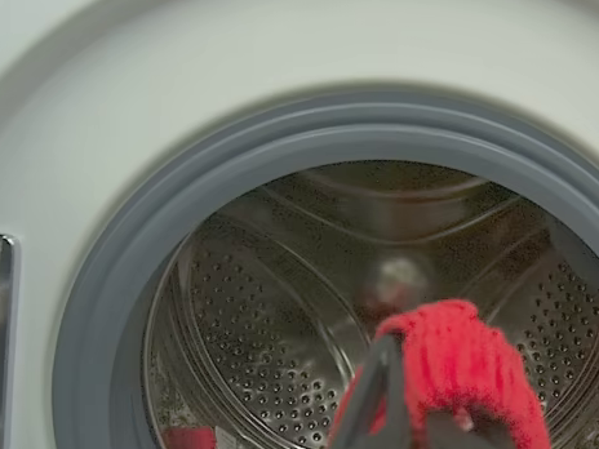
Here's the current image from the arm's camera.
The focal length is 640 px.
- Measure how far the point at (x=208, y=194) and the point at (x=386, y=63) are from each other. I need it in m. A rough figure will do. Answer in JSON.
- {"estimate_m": 0.09}
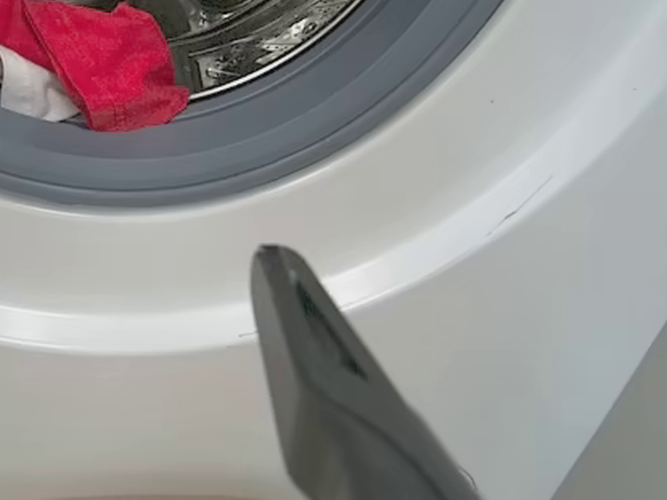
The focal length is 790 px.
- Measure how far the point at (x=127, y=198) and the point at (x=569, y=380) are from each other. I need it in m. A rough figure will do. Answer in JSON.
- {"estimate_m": 0.26}
